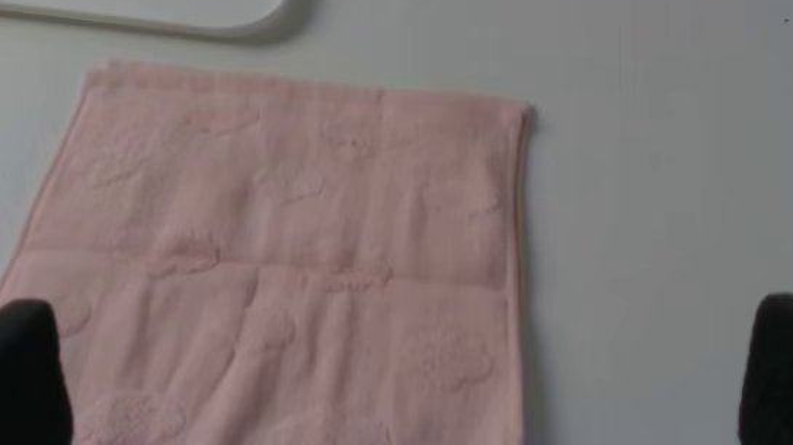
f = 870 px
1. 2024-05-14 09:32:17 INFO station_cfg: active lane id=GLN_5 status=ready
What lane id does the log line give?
GLN_5
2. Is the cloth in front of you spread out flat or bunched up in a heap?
It is spread out flat, with some creases.
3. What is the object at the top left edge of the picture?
Part of a white object with a rounded corner
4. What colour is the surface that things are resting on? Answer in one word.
White
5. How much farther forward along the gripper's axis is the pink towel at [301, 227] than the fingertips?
27.2cm
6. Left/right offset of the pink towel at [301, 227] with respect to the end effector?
3.7cm left
